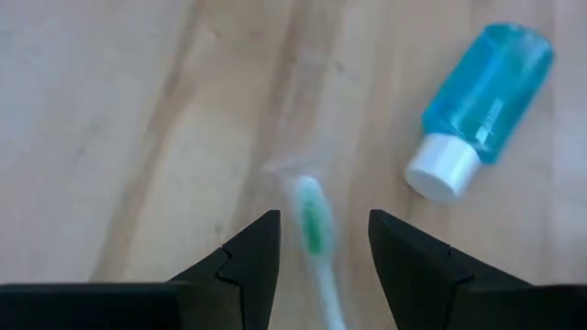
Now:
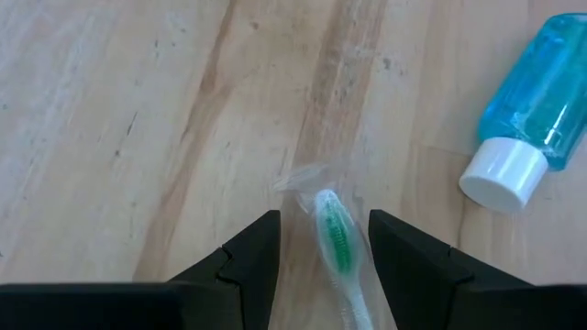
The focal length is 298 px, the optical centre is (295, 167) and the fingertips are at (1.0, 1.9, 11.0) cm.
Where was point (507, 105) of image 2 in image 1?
[446, 105]
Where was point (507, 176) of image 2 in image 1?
[444, 169]
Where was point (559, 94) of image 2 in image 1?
[492, 97]
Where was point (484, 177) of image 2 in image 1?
[425, 170]
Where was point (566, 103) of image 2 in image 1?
[498, 104]
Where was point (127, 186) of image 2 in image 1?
[88, 186]
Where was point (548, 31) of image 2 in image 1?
[485, 39]
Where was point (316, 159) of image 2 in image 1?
[272, 157]
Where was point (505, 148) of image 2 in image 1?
[443, 144]
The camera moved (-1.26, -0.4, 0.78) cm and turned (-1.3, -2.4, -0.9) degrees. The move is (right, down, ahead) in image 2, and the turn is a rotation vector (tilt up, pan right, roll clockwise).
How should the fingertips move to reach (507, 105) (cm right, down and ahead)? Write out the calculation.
In image 1: (446, 105)
Lens distortion: small
With the camera's turn undone = (446, 105) rotated by (1.3, 2.4, 0.9) degrees = (464, 99)
Parallax in x = 464 - 507 = -43 px
Pixels from centre = 464 - 295 = 169 px
Depth = (focal length * move right - pixels from centre * move ahead) / parallax = (298 * (-1.26) - 169 * 0.78) / (-43) = (-375.48 - 131.82) / (-43) = -507.3 / (-43) = 11.8 cm
Right of the camera = (x - centre x) * depth / focal length = (507 - 295) * 11.8 / 298 = 8.4 cm
Down from the camera = (y - centre y) * depth / focal length = (105 - 167) * 11.8 / 298 = -2.5 cm
Offset = (right, down, depth) - fingertips = (8.4, -2.5, 11.8) - (1.0, 1.9, 11.0) = (7.4, -4.4, 0.8) cm
Between the fingers? no
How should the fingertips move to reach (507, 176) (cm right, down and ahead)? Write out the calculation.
In image 1: (444, 169)
Lens distortion: small
With the camera's turn undone = (444, 169) rotated by (1.3, 2.4, 0.9) degrees = (460, 165)
Parallax in x = 460 - 507 = -47 px
Pixels from centre = 460 - 295 = 165 px
Depth = (focal length * move right - pixels from centre * move ahead) / parallax = (298 * (-1.26) - 165 * 0.78) / (-47) = (-375.48 - 128.7) / (-47) = -504.18 / (-47) = 10.7 cm
Right of the camera = (x - centre x) * depth / focal length = (507 - 295) * 10.7 / 298 = 7.6 cm
Down from the camera = (y - centre y) * depth / focal length = (176 - 167) * 10.7 / 298 = 0.3 cm
Offset = (right, down, depth) - fingertips = (7.6, 0.3, 10.7) - (1.0, 1.9, 11.0) = (6.6, -1.6, -0.3) cm
Between the fingers? no
